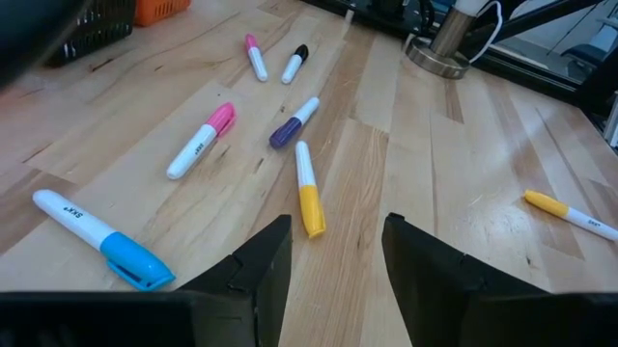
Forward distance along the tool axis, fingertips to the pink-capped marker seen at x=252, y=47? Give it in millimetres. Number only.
263

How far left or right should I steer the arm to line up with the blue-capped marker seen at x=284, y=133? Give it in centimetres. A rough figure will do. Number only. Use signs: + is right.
-3

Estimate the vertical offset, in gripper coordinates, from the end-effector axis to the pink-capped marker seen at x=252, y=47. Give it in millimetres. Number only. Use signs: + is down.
-71

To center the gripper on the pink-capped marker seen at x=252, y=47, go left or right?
left

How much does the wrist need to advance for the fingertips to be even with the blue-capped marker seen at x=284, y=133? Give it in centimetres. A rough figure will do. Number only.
15

